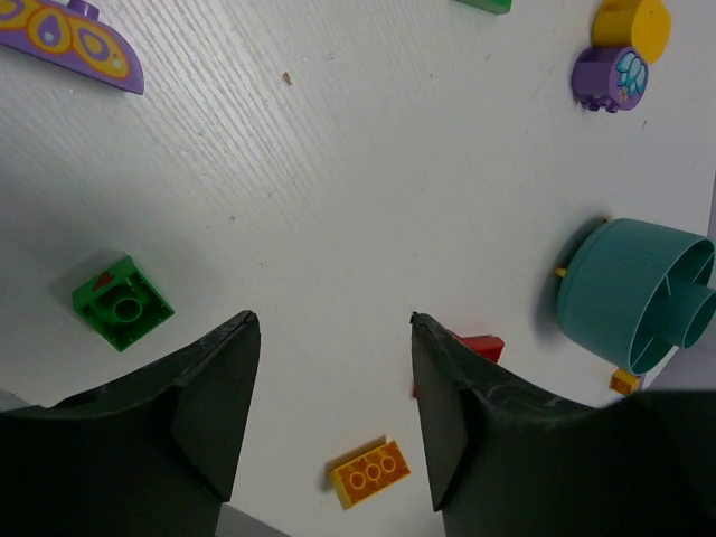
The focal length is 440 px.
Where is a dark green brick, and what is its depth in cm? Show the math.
Location: (118, 302)
Opposite edges: (99, 276), (143, 336)
Size in pixels = √((143 − 99)² + (336 − 276)²) = 74 px
Actual size ≈ 3.5 cm
Depth = focal length × actual size ÷ size in pixels = 440 × 3.5 ÷ 74 = 20.8 cm
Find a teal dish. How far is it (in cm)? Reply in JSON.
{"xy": [634, 299], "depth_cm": 38.8}
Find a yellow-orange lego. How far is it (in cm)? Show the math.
Location: (371, 472)
Opposite edges: (336, 491), (402, 456)
Size in pixels = √((402 − 336)² + (491 − 456)²) = 75 px
Actual size ≈ 6.6 cm
Depth = focal length × actual size ÷ size in pixels = 440 × 6.6 ÷ 75 = 38.7 cm
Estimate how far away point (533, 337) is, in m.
0.486
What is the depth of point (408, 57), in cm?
26.7
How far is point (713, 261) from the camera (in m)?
0.444
